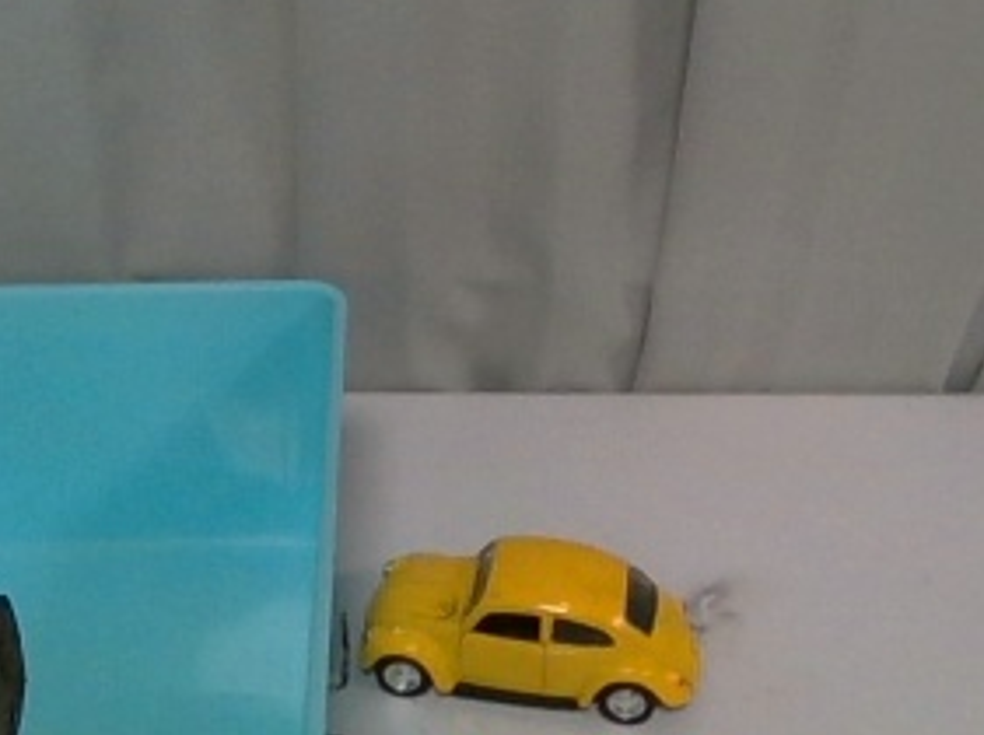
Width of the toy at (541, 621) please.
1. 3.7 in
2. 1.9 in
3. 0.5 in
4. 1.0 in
2. 1.9 in
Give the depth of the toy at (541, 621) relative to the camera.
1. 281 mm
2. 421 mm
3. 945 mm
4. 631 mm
2. 421 mm
